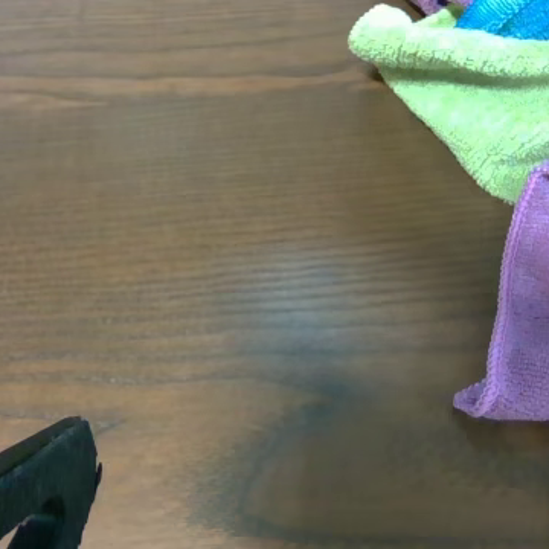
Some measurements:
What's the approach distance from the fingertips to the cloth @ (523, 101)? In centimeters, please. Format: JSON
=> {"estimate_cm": 16.0}
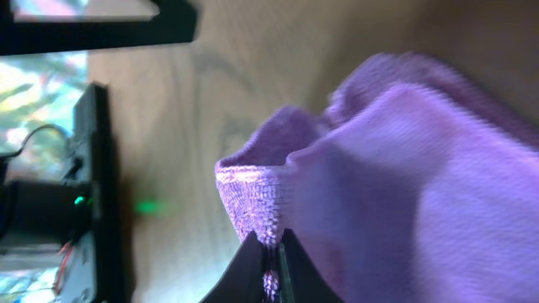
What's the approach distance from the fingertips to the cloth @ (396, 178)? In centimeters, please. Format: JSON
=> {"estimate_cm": 3.2}
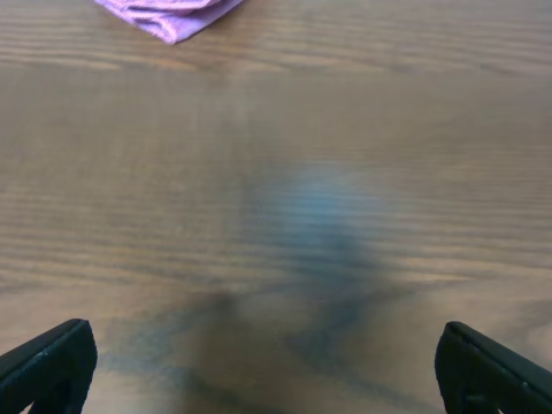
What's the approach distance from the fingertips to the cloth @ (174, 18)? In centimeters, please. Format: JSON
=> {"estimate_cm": 27.5}
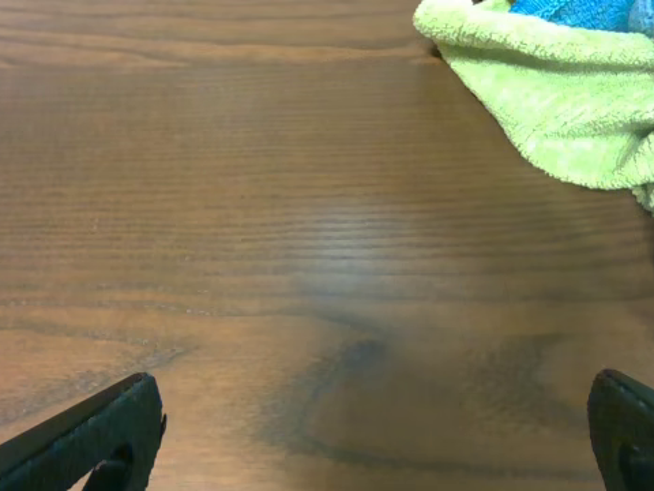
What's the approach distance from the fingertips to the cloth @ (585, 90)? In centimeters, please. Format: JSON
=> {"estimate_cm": 15.3}
